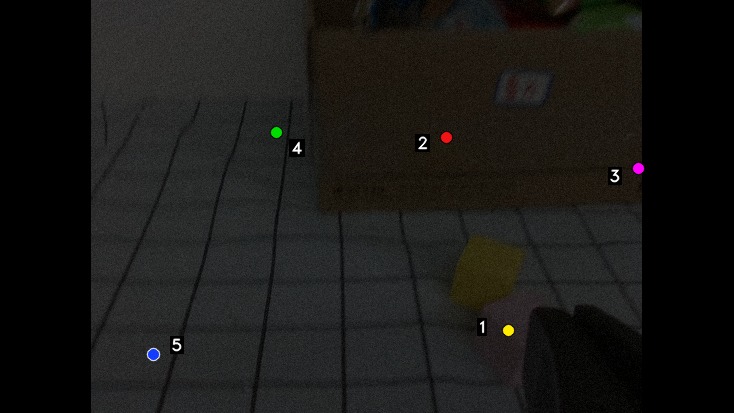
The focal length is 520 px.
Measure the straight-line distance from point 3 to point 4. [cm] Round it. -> 32
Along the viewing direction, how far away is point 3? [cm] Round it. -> 41
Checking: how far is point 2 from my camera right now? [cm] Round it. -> 37
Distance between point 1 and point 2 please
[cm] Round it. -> 15
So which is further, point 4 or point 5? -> point 4
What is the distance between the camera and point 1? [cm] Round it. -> 28
